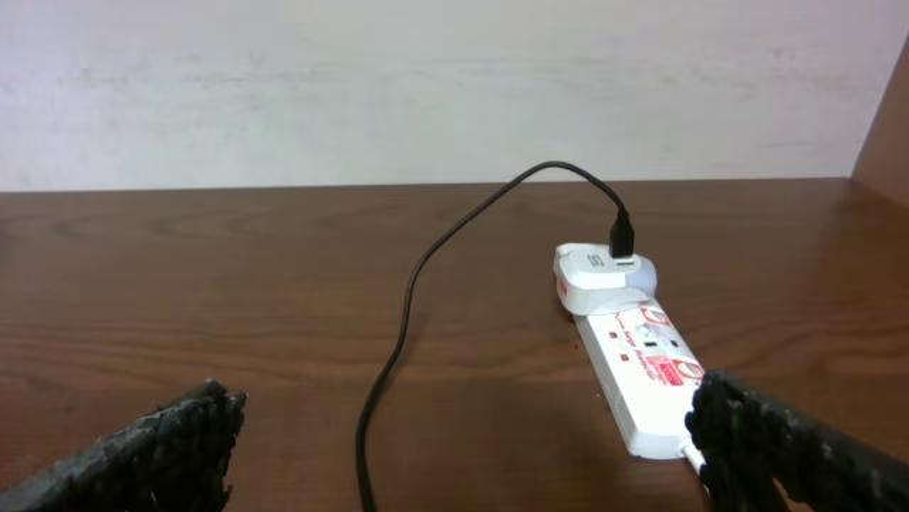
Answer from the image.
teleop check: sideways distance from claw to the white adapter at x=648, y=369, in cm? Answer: right 12.7 centimetres
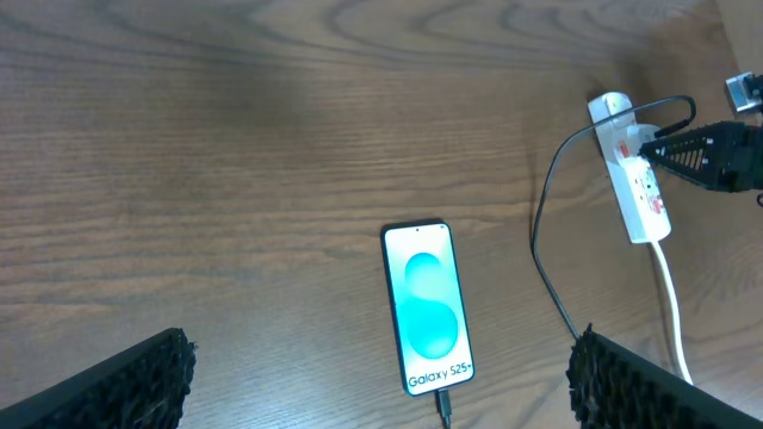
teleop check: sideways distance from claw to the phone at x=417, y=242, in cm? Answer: right 3.3 centimetres
